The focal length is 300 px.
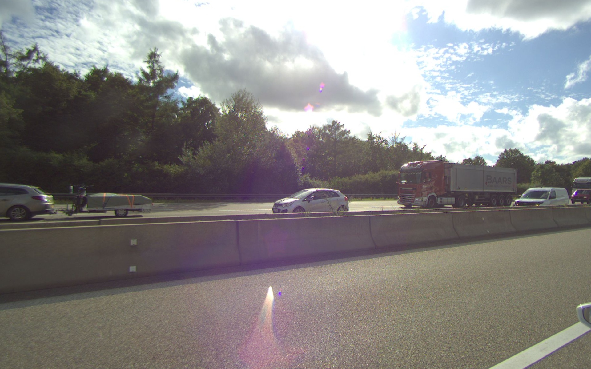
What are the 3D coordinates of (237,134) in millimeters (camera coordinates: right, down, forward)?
(-6838, -5708, 34631)

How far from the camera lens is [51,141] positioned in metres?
35.8

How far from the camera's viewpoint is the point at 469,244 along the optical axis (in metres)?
8.02

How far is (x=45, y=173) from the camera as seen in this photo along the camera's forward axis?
27.3 metres

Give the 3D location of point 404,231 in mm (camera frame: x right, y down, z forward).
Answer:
(2946, 1178, 8357)

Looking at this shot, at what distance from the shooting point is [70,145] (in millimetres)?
35955

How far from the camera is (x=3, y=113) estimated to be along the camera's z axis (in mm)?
25993

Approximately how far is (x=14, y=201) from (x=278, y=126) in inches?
1199

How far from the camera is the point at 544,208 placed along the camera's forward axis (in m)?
12.9

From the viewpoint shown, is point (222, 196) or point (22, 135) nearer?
point (222, 196)

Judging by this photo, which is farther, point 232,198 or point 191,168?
point 191,168

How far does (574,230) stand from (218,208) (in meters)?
17.0

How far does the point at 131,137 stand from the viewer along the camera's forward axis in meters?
38.9

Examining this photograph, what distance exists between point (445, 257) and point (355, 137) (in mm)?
71745

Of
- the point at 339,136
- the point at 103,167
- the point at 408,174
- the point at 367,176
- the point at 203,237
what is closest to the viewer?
the point at 203,237

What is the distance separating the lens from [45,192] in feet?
41.3

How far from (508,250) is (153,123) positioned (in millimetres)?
41032

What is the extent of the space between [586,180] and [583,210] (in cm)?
4951

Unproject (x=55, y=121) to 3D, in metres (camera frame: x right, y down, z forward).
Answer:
(-27.99, -7.27, 35.05)

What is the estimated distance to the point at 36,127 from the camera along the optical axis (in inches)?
1328

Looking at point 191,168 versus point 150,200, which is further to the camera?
point 191,168

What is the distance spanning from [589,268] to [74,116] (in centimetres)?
4699

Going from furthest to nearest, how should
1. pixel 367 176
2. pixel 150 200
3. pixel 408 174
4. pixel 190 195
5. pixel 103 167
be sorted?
pixel 367 176, pixel 190 195, pixel 103 167, pixel 408 174, pixel 150 200
